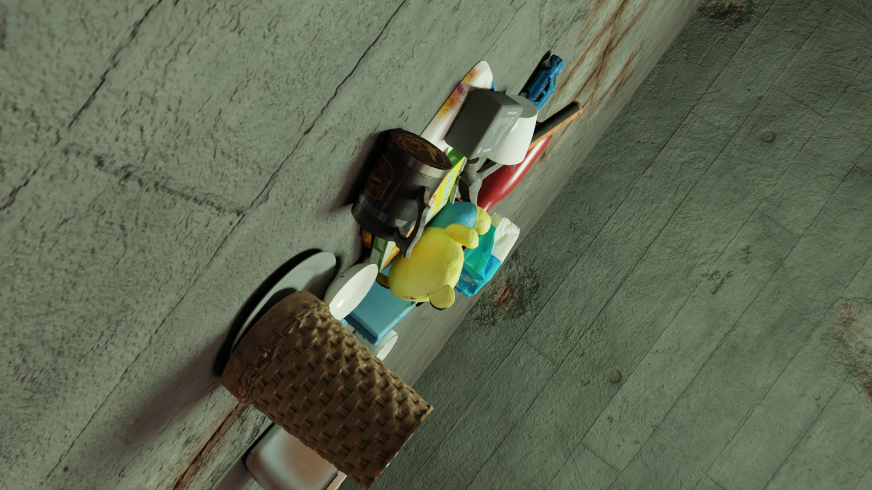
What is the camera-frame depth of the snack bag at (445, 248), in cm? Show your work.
Edges: (463, 202), (417, 302)
Physical size across the line of sight ≈ 21.3 cm
Apparent size = √((463 − 417)² + (302 − 202)²) = 110 px
Focal length ≈ 630 px
Distance from the camera = focal length × physical size ÷ apparent size = 630 × 21.3 ÷ 110 = 122.0 cm
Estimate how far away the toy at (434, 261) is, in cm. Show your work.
Edges: (485, 211), (402, 300)
Physical size across the line of sight ≈ 19.1 cm
Apparent size = √((485 − 402)² + (300 − 211)²) = 122 px
Distance from the camera = focal length × physical size ÷ apparent size = 630 × 19.1 ÷ 122 = 98.6 cm
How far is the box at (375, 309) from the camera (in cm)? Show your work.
Edges: (397, 297), (363, 338)
Physical size across the line of sight ≈ 9.1 cm
Apparent size = √((397 − 363)² + (338 − 297)²) = 53 px
Distance from the camera = focal length × physical size ÷ apparent size = 630 × 9.1 ÷ 53 = 108.2 cm
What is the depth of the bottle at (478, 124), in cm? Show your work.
Edges: (503, 92), (462, 155)
Physical size across the line of sight ≈ 10.7 cm
Apparent size = √((503 − 462)² + (155 − 92)²) = 75 px
Distance from the camera = focal length × physical size ÷ apparent size = 630 × 10.7 ÷ 75 = 89.9 cm
